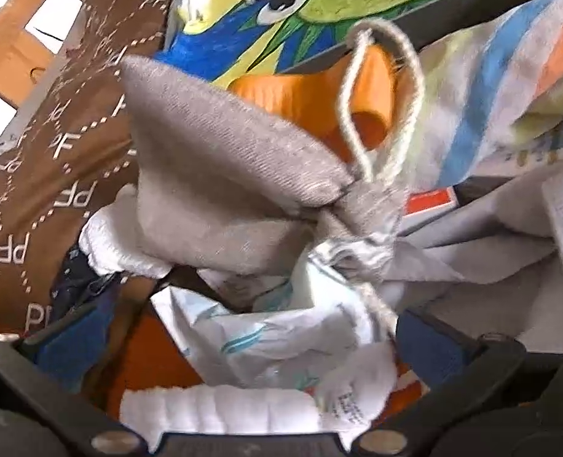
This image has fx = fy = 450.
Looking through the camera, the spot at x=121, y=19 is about 45.9cm away.
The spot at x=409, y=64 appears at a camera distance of 17.4cm.
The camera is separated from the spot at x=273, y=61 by 35.5cm.
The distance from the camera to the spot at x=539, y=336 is 14.2cm.
